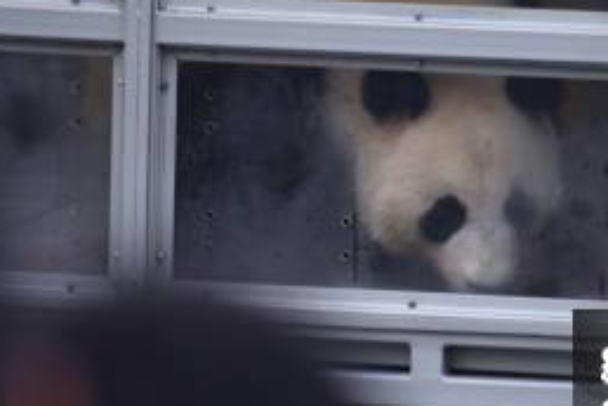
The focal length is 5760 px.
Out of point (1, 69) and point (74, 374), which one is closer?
point (74, 374)

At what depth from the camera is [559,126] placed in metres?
11.8

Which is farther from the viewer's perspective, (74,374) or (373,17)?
(373,17)

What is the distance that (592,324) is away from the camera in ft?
38.9

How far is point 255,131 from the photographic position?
12.1 m

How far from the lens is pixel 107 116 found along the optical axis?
12.1 meters

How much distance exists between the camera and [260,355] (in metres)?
3.51

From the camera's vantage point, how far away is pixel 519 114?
11.8 metres

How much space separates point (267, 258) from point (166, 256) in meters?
0.22

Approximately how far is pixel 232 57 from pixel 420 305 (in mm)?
643

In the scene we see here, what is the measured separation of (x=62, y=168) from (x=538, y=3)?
1134 mm

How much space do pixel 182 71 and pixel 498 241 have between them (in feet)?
2.45

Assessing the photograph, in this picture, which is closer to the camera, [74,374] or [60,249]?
[74,374]

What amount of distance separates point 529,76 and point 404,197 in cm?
40

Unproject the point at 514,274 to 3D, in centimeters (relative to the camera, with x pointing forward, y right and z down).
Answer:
(1193, 44, 15)

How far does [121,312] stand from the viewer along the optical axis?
360 cm

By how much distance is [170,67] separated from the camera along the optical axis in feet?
39.3

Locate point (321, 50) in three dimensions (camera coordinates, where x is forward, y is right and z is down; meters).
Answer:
(11.82, 0.04, -0.31)

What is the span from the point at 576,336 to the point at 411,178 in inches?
18.9

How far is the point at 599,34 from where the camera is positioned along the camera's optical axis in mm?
11646

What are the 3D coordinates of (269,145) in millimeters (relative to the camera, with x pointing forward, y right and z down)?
(12068, -71, -121)
